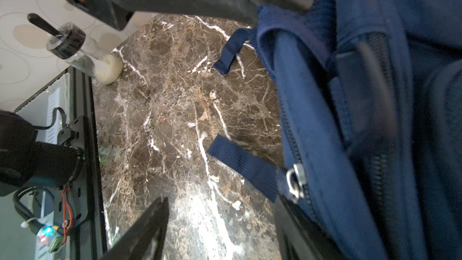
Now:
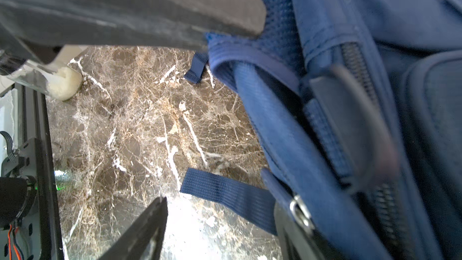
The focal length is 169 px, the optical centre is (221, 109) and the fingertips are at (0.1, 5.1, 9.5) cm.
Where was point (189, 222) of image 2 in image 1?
[216, 203]
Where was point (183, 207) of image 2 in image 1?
[211, 189]
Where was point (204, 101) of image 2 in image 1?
[235, 91]
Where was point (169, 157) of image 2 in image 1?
[199, 142]
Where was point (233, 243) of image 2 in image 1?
[257, 228]
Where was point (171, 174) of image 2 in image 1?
[200, 157]
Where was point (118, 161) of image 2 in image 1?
[152, 141]
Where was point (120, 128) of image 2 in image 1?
[155, 112]
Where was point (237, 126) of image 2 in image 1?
[266, 117]
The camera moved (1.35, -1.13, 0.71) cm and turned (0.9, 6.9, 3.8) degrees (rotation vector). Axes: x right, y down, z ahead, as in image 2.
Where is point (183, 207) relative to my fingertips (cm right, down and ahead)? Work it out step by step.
Match in image 1: (211, 189)
Lens distortion: small, but non-square pixels can throw off triangulation
Depth ≈ 21.0 cm
Right of the camera ≈ -4.7 cm
Down from the camera ≈ 11.4 cm
From the fingertips = (right, down, depth) - fingertips = (-4.7, 11.4, 21.0) - (0.1, 5.1, 9.5) = (-4.8, 6.3, 11.5) cm
Between the fingers? no
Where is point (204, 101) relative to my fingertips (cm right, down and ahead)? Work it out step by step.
Match in image 1: (235, 91)
Lens distortion: small
With the camera's turn undone = (235, 91) rotated by (-0.9, -6.9, -3.8) degrees = (213, 94)
Shift in x = 213 - 204 = 9 px, too small to triangulate
Depth ≈ 26.3 cm
Right of the camera ≈ -2.6 cm
Down from the camera ≈ -1.1 cm
From the fingertips = (right, down, depth) - fingertips = (-2.6, -1.1, 26.3) - (0.1, 5.1, 9.5) = (-2.7, -6.2, 16.8) cm
Between the fingers? no
